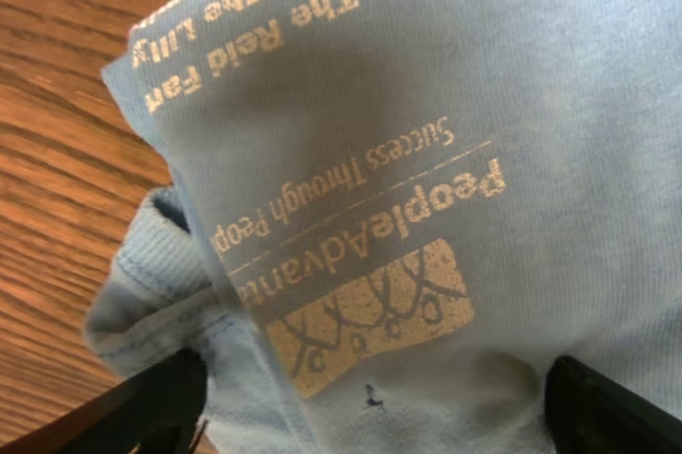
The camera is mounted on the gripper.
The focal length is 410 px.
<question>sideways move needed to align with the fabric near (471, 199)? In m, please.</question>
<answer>right by 0.022 meters</answer>
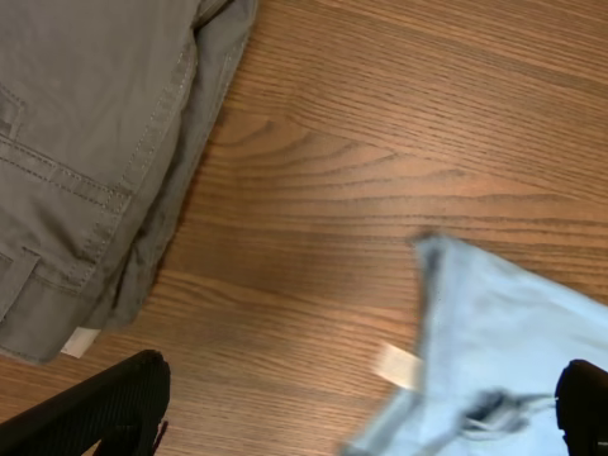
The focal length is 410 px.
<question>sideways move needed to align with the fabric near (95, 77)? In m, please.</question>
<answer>left by 0.130 meters</answer>
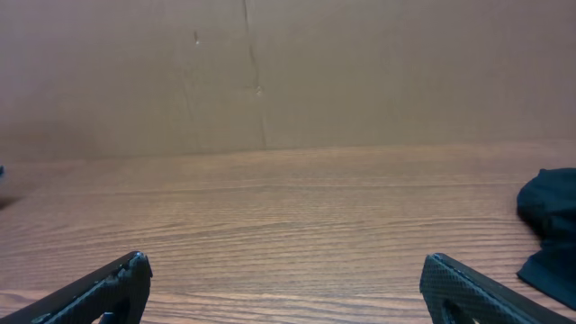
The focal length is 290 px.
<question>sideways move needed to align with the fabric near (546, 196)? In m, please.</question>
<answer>right by 0.324 meters</answer>
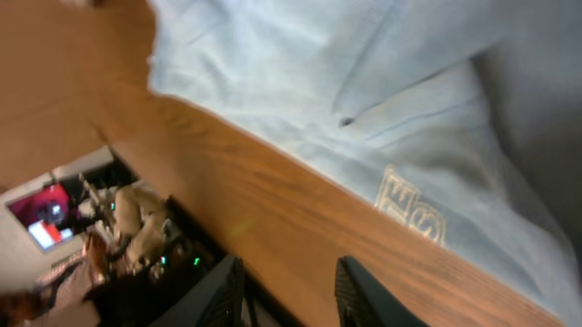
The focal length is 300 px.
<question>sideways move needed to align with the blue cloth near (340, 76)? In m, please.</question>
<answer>right by 0.025 meters</answer>
